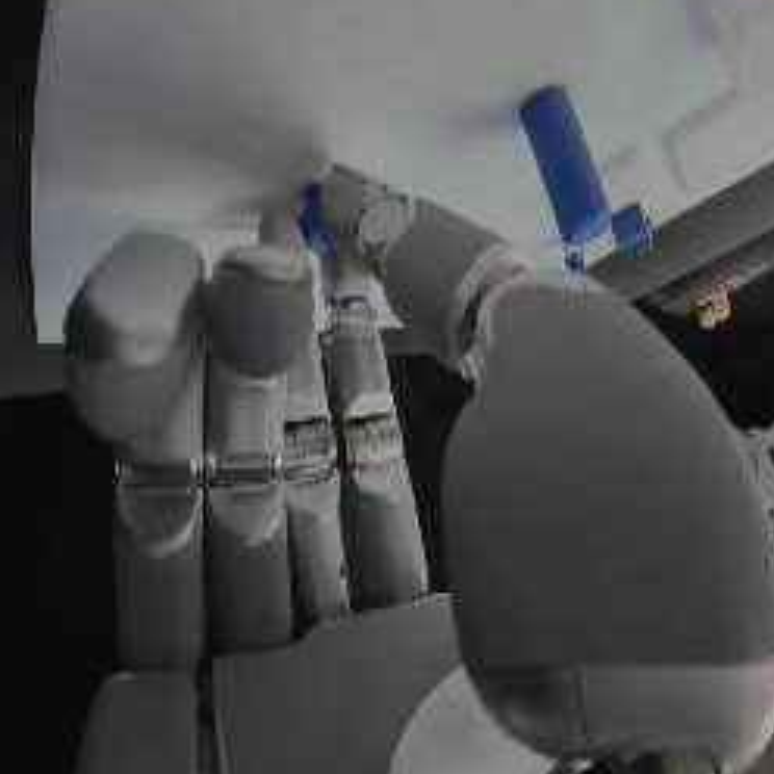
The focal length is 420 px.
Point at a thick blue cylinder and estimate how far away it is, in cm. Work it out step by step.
Position in the image: (553, 132)
Opposite edges: (540, 89), (592, 239)
Size in the image = sqrt((592 - 540)^2 + (239 - 89)^2) = 159 px
True size ≈ 4.1 cm
Distance from the camera = focal length * true size / size in the image = 420 * 4.1 / 159 = 10.8 cm
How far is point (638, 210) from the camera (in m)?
0.23
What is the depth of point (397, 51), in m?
0.10
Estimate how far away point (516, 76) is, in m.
0.12
